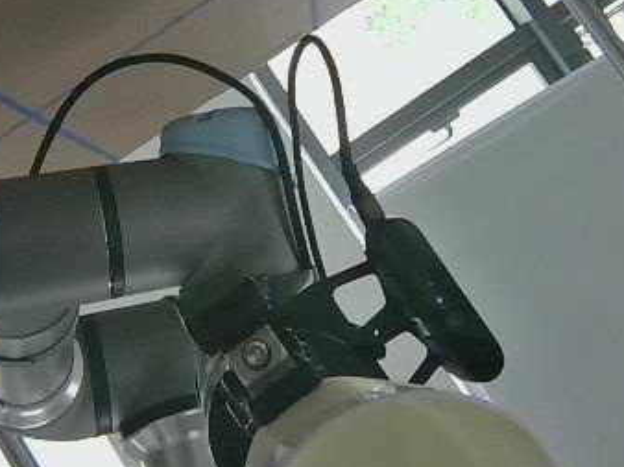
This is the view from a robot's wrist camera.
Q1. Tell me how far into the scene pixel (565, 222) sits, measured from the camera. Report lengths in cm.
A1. ~263.0 centimeters

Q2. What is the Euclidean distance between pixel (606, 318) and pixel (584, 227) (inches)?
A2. ~10.9 inches

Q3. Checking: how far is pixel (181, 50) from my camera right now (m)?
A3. ~1.099 meters

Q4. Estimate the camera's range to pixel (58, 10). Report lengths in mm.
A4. ~796 millimeters

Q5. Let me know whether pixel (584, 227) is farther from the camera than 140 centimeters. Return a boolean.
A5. True

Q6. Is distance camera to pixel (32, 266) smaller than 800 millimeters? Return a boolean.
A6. True

